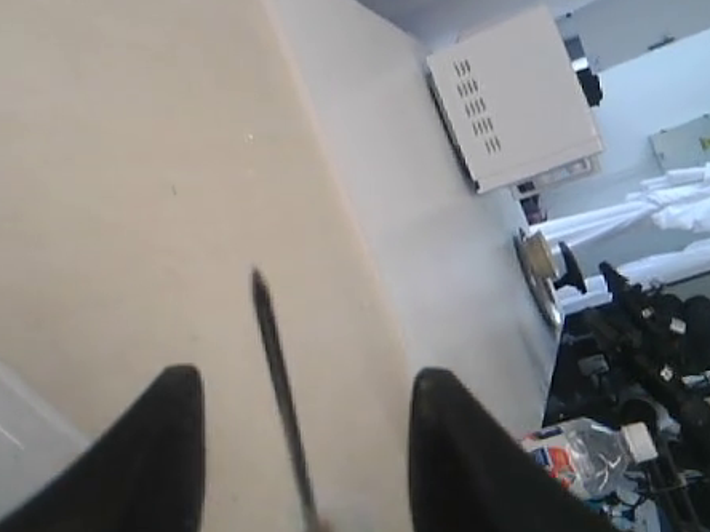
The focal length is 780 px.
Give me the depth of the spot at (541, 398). 145.5 cm
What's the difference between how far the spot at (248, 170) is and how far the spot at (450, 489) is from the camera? 54.0 cm
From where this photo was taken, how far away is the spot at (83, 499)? 8.0 cm
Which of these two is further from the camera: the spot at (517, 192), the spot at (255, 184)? the spot at (517, 192)
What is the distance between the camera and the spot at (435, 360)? 93.2 cm
